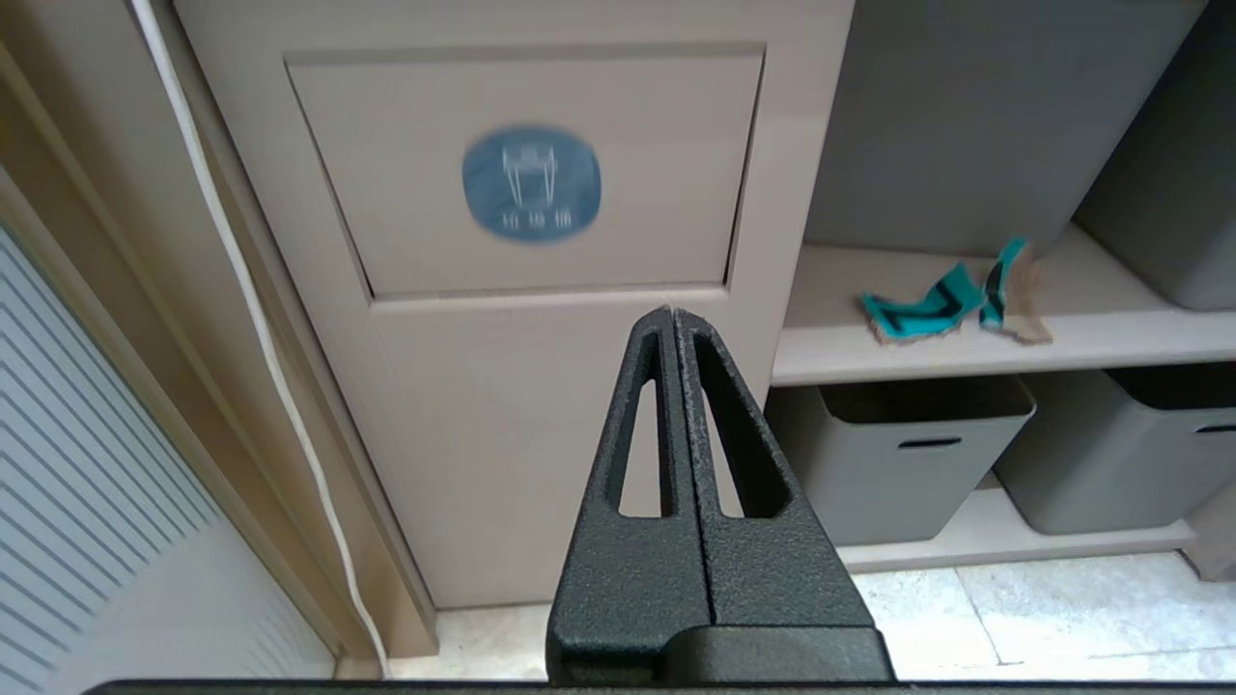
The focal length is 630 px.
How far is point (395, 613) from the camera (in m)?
0.79
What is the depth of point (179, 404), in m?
0.46
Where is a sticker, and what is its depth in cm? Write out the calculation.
Pixel: (529, 165)
Opposite edges: (463, 184), (600, 184)
Span in the image = 600 - 463 = 137 px
True span ~ 9.8 cm
Distance from the camera = focal length * true span / span in the image = 630 * 9.8 / 137 = 45.1 cm
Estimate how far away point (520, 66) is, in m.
0.40
